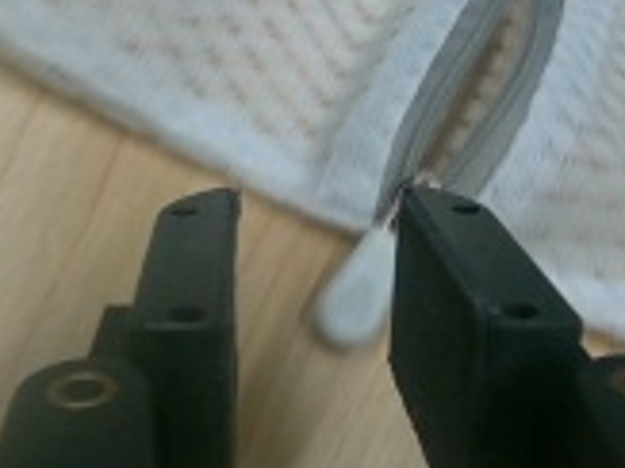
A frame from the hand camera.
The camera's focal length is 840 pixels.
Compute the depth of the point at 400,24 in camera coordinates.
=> ~16 cm
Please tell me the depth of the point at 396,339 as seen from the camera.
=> ~11 cm
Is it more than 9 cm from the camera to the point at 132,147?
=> yes
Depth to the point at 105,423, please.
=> ~7 cm
